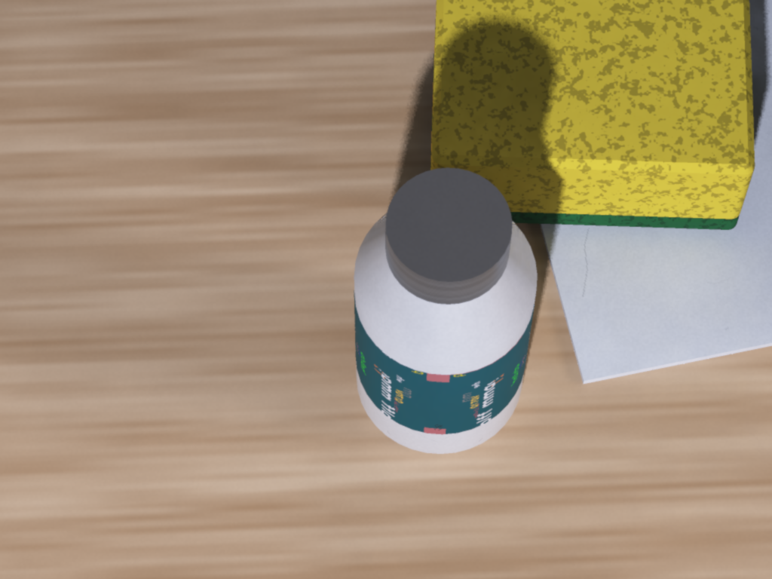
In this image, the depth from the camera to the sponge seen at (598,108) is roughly 630 millimetres.
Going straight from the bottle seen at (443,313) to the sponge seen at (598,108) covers 98 millimetres.
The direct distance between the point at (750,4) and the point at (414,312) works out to 182 millimetres.
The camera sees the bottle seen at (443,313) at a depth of 562 millimetres.
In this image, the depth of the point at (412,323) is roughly 566 millimetres.
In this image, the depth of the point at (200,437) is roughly 632 millimetres.
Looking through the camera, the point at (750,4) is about 686 millimetres away.
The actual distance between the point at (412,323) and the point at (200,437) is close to 93 millimetres.
